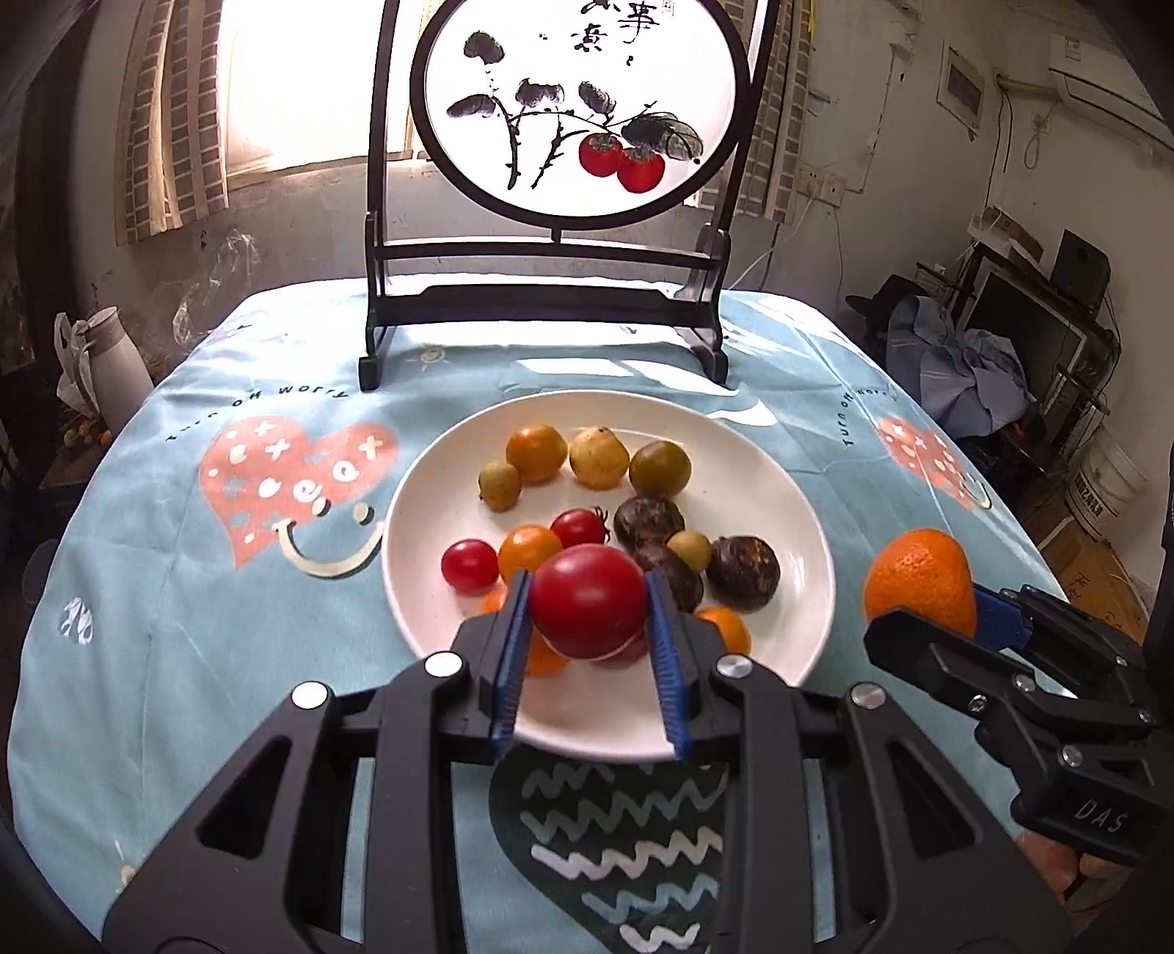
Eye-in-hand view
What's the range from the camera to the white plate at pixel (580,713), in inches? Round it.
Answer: Approx. 7 inches.
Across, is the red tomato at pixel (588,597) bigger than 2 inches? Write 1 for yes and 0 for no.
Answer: 0
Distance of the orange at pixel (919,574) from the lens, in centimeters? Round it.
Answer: Approx. 10 centimeters.
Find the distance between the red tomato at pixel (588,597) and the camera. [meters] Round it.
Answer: Approx. 0.10 meters.
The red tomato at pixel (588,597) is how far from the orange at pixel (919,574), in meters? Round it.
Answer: Approx. 0.09 meters.
